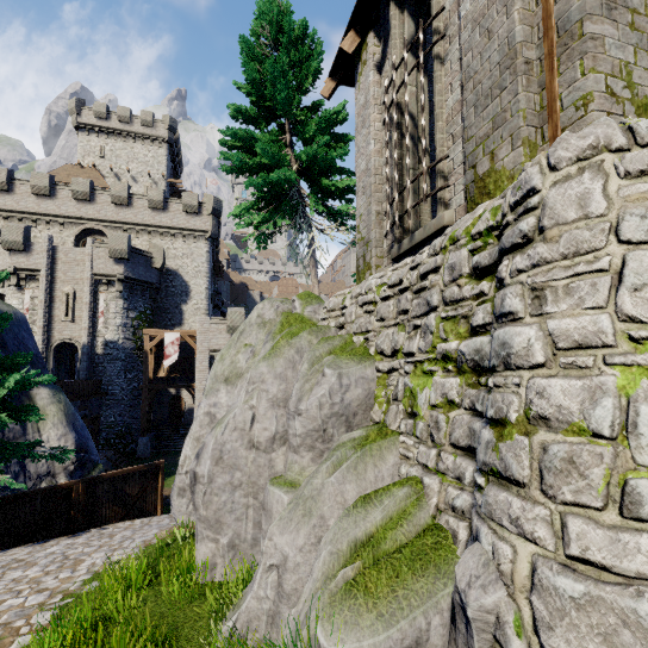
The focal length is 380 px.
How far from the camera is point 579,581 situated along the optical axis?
181 centimetres

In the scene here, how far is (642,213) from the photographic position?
7.76 ft

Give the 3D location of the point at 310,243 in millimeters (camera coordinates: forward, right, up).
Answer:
(14145, -482, 2893)

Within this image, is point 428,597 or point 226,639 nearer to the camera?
point 428,597

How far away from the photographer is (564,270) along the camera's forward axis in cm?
256

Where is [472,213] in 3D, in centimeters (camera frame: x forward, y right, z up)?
(442, 171, 125)

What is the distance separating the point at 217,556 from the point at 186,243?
1393 inches

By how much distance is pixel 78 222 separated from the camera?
34856 mm

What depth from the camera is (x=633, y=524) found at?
180 centimetres

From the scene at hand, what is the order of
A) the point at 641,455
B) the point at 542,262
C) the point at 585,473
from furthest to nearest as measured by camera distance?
the point at 542,262 → the point at 585,473 → the point at 641,455

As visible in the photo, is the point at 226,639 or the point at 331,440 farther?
the point at 331,440

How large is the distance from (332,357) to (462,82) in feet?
13.6

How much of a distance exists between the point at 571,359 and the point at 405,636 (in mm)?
2366

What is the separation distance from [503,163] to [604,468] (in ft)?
11.2

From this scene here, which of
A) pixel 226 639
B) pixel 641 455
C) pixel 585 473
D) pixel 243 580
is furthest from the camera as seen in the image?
pixel 243 580

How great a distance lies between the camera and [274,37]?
14291mm

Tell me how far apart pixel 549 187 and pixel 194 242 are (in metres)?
38.0

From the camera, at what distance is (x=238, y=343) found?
11.5 meters

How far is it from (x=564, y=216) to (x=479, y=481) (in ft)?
6.57

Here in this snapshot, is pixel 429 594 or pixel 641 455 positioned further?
pixel 429 594

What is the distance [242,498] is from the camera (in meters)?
6.09

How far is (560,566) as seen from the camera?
193 centimetres

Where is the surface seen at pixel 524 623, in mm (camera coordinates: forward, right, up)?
(1974, 1106, -1652)
